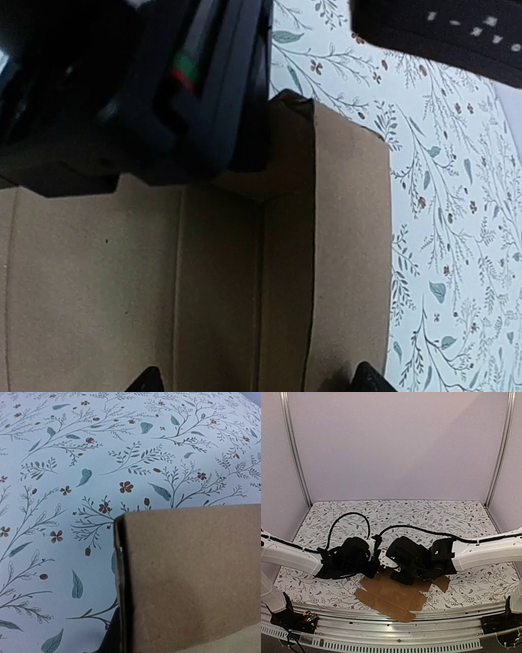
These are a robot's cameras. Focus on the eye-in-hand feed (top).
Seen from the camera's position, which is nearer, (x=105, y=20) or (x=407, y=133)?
(x=105, y=20)

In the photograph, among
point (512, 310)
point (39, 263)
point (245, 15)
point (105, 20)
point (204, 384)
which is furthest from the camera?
point (512, 310)

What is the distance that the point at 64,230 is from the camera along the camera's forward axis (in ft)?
0.524

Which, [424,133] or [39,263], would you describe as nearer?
[39,263]

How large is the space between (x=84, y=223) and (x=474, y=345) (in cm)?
41.3

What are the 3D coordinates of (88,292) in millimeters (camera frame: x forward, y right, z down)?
(160, -90, 50)

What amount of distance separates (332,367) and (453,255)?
0.290 metres

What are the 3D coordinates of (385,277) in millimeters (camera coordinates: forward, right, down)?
(117, 45, 29)

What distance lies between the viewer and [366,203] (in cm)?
11.4

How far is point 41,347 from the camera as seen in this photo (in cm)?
14.2

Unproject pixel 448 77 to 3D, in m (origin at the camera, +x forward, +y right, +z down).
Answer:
(0.389, 0.247, -0.157)

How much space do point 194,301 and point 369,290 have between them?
0.109m

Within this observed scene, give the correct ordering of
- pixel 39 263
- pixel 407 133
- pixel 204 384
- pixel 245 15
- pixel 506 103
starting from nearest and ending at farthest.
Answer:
pixel 245 15
pixel 39 263
pixel 204 384
pixel 407 133
pixel 506 103

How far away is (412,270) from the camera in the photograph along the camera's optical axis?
0.287 metres

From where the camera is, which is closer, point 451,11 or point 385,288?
point 451,11

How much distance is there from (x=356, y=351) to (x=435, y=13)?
0.326 feet

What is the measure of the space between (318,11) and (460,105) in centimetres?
23.4

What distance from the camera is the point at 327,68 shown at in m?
0.281

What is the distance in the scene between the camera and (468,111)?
0.397 m

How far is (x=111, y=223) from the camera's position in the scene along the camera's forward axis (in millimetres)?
172

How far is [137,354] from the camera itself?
0.166 meters

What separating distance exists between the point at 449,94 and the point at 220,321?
1.253 ft

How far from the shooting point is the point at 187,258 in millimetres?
189
